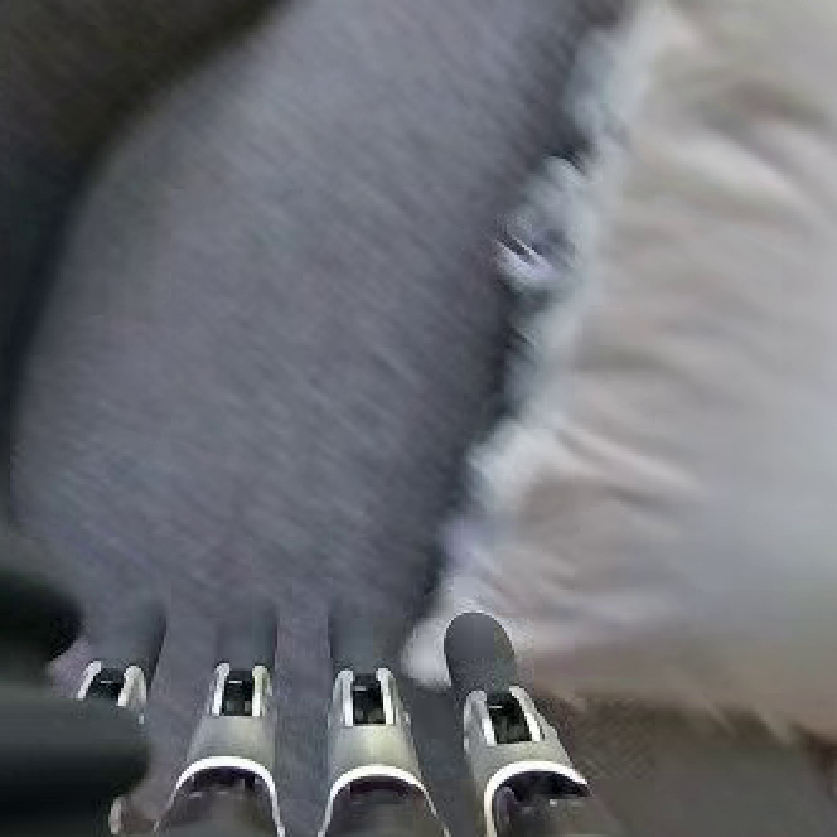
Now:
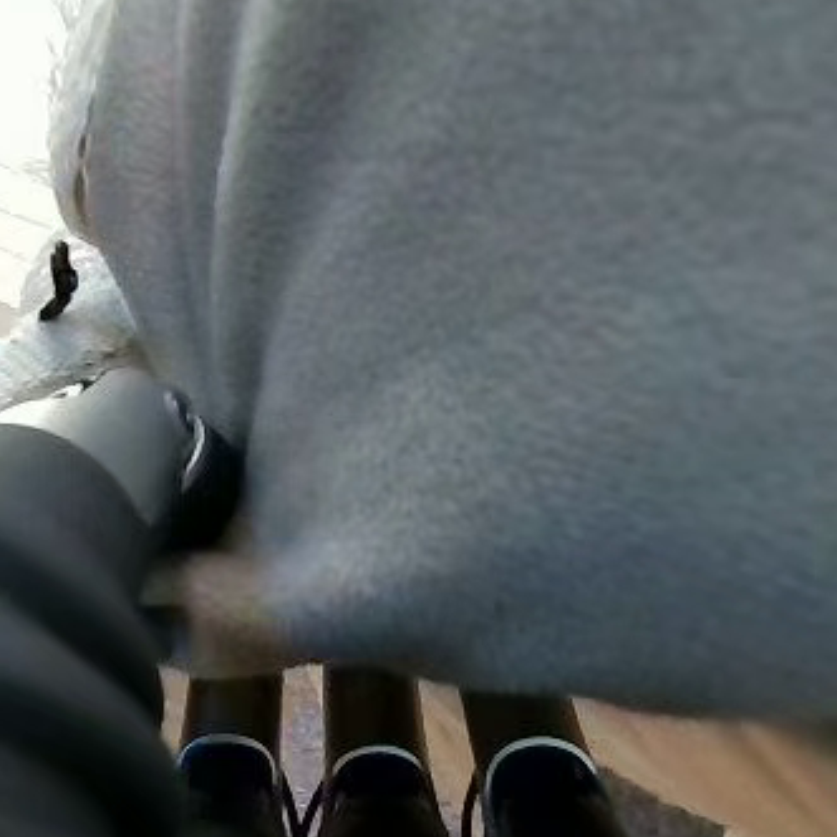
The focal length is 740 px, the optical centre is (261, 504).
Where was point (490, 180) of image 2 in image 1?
out of view
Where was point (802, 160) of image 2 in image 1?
out of view
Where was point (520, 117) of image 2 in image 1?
out of view
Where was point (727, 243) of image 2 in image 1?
out of view
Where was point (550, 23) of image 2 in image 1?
out of view
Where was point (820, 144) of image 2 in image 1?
out of view
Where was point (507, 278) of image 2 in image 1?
out of view
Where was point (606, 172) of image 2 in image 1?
out of view
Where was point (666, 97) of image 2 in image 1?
out of view
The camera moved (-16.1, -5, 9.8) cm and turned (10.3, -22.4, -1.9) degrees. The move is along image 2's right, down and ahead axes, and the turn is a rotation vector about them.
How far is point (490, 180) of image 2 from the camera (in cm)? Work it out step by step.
In image 1: out of view, so can't triangulate
Estimated depth ≈ 6.3 cm
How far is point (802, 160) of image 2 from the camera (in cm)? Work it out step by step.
In image 1: out of view, so can't triangulate
Estimated depth ≈ 5.0 cm
